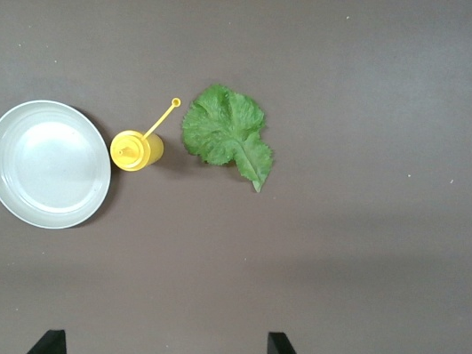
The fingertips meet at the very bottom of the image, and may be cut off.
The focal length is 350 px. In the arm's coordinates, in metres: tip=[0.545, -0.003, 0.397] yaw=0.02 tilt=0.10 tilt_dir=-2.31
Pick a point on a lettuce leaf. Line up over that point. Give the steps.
Lettuce leaf: at (224, 120)
Where the gripper would land: (199, 205)
Error right in the picture ≈ 0.039 m
Error up in the picture ≈ 0.130 m
Picture right, in the arm's axes = (cos(yaw), sin(yaw)) = (cos(0.02), sin(0.02)) = (1.000, 0.020)
Picture up, in the arm's axes = (-sin(yaw), cos(yaw)) = (-0.020, 1.000)
Move = error right × picture right + error up × picture up = 0.039 × (1.000, 0.020) + 0.130 × (-0.020, 1.000) = (0.036, 0.131) m
Target = tip + move = (0.545, -0.003) + (0.036, 0.131) = (0.581, 0.128) m
Distance to move = √(0.036² + 0.131²) = 0.136 m
Lined up before the move (within 0.02 m)? 0.136 ≥ 0.02, so no
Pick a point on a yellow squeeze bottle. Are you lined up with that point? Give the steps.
Yellow squeeze bottle: at (135, 150)
Where the gripper would land: (199, 205)
Error right in the picture ≈ -0.066 m
Error up in the picture ≈ 0.088 m
Picture right, in the arm's axes = (cos(yaw), sin(yaw)) = (cos(0.02), sin(0.02)) = (1.000, 0.020)
Picture up, in the arm's axes = (-sin(yaw), cos(yaw)) = (-0.020, 1.000)
Move = error right × picture right + error up × picture up = -0.066 × (1.000, 0.020) + 0.088 × (-0.020, 1.000) = (-0.068, 0.087) m
Target = tip + move = (0.545, -0.003) + (-0.068, 0.087) = (0.477, 0.084) m
Distance to move = √((-0.068)² + 0.087²) = 0.110 m
Lined up (within 0.02 m)? 0.110 ≥ 0.02, so no
